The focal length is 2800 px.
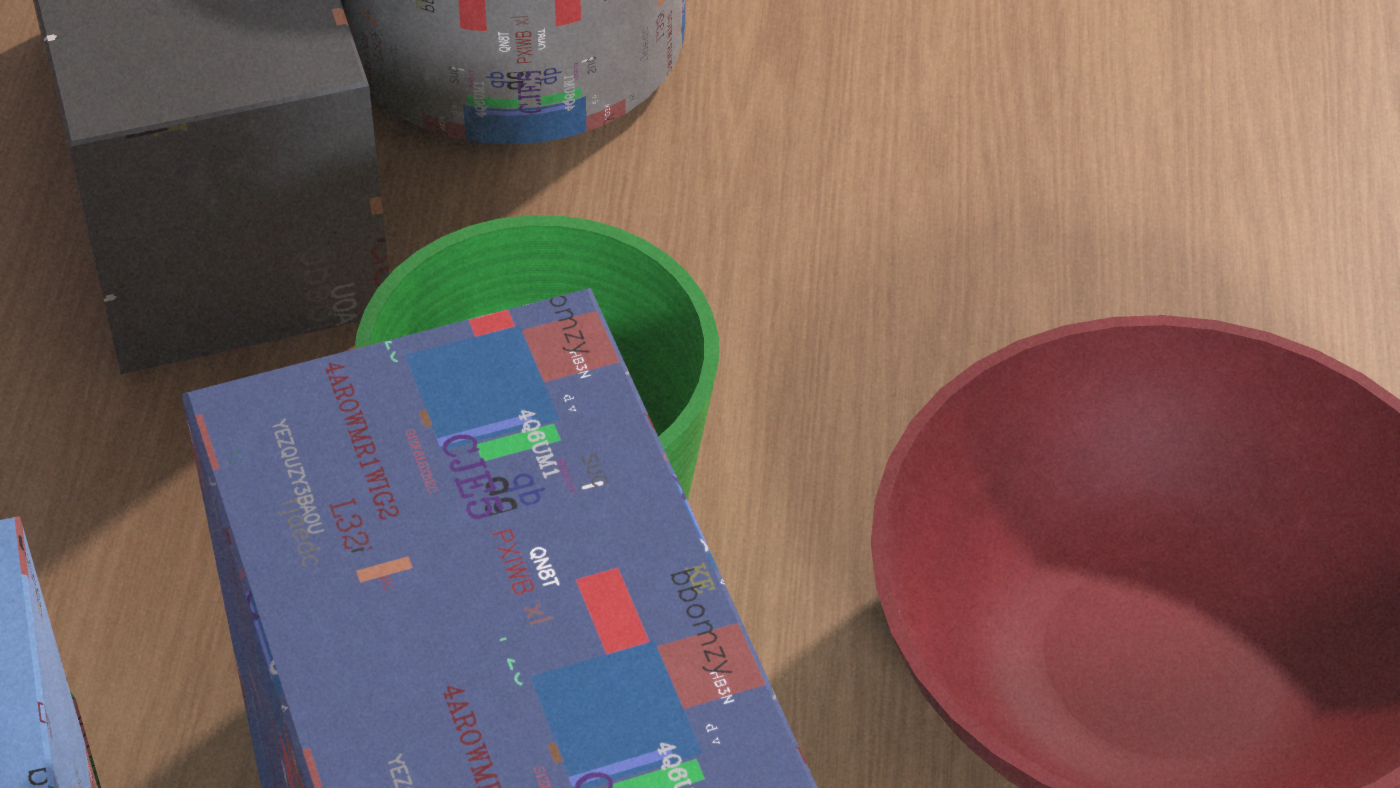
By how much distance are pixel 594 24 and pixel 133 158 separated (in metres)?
0.13

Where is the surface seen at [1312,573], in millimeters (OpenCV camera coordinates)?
(136, 40, 620)

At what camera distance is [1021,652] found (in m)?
0.61

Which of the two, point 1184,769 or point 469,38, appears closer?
point 1184,769

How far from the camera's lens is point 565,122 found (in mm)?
703

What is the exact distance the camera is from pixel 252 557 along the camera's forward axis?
0.36m

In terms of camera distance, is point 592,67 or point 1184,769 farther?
point 592,67

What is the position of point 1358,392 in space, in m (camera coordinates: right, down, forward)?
(0.144, 0.000, 0.612)

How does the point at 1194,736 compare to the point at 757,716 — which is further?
the point at 1194,736

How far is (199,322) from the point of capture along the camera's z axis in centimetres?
65.7

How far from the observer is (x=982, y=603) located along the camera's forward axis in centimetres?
61.3

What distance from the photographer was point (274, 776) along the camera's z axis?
41.1 centimetres

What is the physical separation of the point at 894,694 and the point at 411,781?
10.89 inches

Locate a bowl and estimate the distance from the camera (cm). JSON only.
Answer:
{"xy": [1153, 560], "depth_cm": 62.7}

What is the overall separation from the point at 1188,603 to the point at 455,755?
1.007 feet

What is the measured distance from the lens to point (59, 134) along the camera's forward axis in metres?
0.71

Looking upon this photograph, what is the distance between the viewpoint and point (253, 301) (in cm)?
65.7

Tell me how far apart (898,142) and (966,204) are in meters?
0.03
